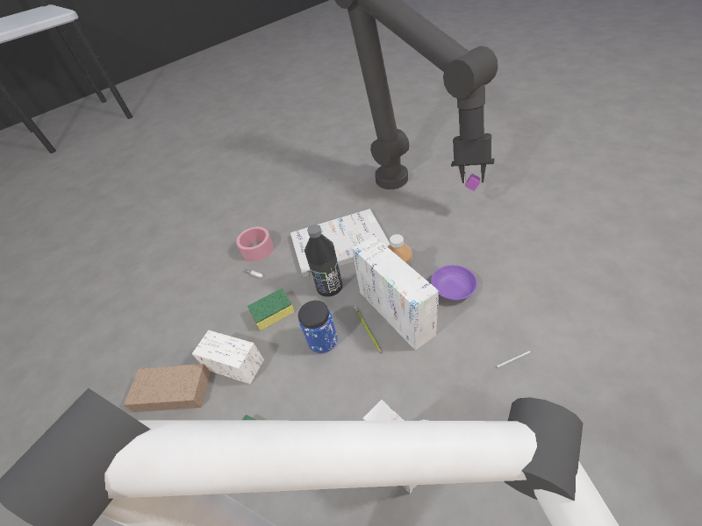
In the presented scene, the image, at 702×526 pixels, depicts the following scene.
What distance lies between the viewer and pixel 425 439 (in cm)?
28.3

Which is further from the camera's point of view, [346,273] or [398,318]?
[346,273]

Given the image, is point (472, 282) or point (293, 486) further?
point (472, 282)

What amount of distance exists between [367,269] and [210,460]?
0.584 m

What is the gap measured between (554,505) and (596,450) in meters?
0.436

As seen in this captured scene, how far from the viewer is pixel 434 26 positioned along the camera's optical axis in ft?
2.709

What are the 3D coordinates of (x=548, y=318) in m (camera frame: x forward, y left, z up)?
(0.809, -0.432, -0.122)

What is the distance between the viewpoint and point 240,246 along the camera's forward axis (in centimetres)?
102.9

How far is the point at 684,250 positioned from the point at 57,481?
3.892 ft

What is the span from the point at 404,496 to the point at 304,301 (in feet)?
1.560

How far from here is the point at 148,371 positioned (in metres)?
0.804

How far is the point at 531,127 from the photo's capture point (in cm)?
134.0

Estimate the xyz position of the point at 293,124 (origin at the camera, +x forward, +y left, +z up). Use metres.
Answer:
(1.598, 0.248, 0.596)

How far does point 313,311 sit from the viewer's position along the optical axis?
763 millimetres

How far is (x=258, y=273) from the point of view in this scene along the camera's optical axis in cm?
100.0

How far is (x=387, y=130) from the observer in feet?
3.538
